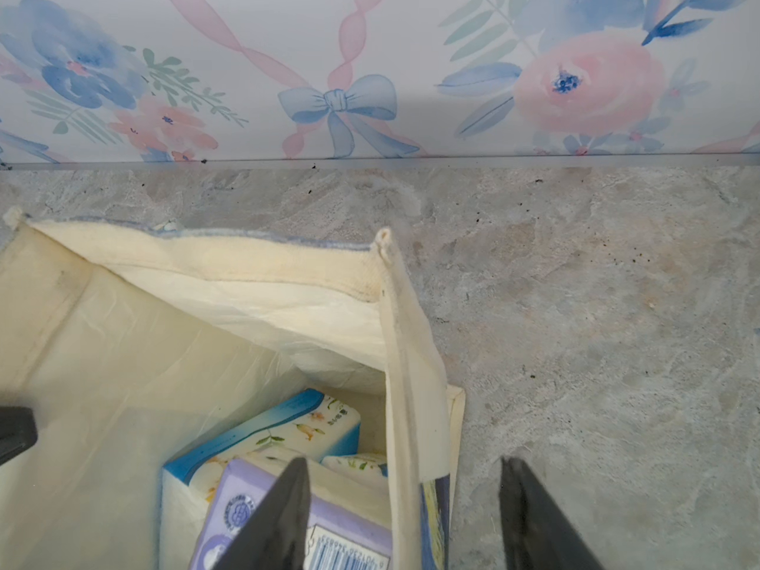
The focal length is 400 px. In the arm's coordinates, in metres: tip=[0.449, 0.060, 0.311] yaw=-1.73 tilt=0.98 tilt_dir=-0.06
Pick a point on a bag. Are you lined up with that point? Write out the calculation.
Bag: pixel (149, 336)
Going straight down, the gripper lands at: (417, 480)
Error right in the picture ≈ -0.147 m
Error up in the picture ≈ 0.060 m
Picture right, in the arm's axes = (cos(yaw), sin(yaw)) = (cos(-1.73), sin(-1.73)) = (-0.159, -0.987)
Picture up, in the arm's axes = (-sin(yaw), cos(yaw)) = (0.987, -0.159)
Move = error right × picture right + error up × picture up = -0.147 × (-0.159, -0.987) + 0.060 × (0.987, -0.159) = (0.083, 0.136) m
Target = tip + move = (0.449, 0.060) + (0.083, 0.136) = (0.532, 0.196) m
Length of the move = √(0.083² + 0.136²) = 0.159 m
Lined up (within 0.02 m)? 0.159 ≥ 0.02, so no
